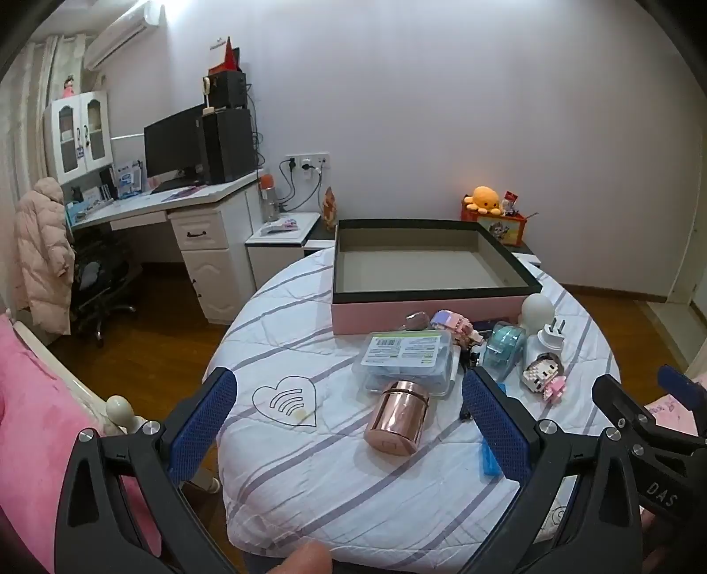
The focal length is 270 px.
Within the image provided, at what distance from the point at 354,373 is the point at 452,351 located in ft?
0.34

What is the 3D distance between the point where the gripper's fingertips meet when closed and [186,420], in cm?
8.1

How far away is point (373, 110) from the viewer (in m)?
1.17

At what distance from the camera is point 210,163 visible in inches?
42.77

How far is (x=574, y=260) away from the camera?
1402 millimetres

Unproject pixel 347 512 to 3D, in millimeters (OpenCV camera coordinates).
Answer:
(0, 169, 157)

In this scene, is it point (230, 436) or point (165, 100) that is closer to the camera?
point (230, 436)

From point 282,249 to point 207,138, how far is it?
67.3 cm

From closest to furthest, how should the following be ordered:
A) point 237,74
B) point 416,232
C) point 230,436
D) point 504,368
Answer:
point 230,436 → point 504,368 → point 416,232 → point 237,74

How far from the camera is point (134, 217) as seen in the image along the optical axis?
1.06 metres

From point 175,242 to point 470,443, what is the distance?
2.23m

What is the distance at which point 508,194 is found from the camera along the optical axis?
1.27 metres

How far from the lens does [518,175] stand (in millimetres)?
1215

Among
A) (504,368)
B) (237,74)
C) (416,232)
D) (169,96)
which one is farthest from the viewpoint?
(169,96)

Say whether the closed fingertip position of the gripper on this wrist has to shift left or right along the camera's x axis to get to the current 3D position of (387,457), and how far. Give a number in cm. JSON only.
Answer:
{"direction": "right", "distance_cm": 3.4}

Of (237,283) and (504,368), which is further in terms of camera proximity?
(237,283)

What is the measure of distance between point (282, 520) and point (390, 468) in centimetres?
10.0

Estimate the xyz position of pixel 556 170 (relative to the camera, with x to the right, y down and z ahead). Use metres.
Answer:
(1.236, -0.708, 1.130)

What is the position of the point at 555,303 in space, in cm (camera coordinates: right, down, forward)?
(34.2, 2.0, 35.2)

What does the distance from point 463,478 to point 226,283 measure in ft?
4.21

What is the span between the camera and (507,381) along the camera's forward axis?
0.25 metres

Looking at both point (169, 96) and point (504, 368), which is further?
point (169, 96)

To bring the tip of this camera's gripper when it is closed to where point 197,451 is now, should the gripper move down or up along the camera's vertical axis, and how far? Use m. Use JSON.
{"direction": "down", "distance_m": 0.018}

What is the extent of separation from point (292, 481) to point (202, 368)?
3.924ft

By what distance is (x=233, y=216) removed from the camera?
1140 millimetres

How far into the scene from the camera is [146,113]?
47.72 inches

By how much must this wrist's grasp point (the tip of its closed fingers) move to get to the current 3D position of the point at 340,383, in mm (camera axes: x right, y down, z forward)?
(-7, 59, 135)
